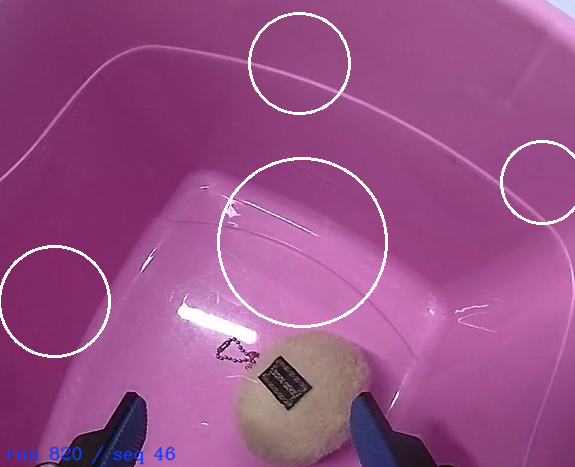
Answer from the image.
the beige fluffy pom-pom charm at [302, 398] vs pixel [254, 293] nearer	beige fluffy pom-pom charm at [302, 398]
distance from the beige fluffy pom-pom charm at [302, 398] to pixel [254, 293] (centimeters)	8.4
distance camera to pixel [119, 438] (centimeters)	7.8
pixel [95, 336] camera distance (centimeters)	22.4
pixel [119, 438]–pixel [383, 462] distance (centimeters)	7.1
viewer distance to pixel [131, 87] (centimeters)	16.4
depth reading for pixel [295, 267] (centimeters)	23.7
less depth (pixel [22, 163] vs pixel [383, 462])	pixel [383, 462]
